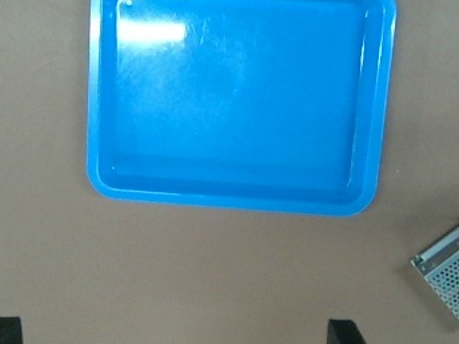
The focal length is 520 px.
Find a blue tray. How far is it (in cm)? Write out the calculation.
Position in the image: (239, 83)
Endpoints: (90, 79), (385, 99)
Size in the image = √((385 − 90)² + (99 − 79)²) = 296 px
Real size ≈ 33.0 cm
Distance = focal length × real size / size in the image = 520 × 33.0 / 296 = 58.0 cm
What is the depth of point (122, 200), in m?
0.63
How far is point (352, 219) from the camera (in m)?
0.62
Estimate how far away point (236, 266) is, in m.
0.64
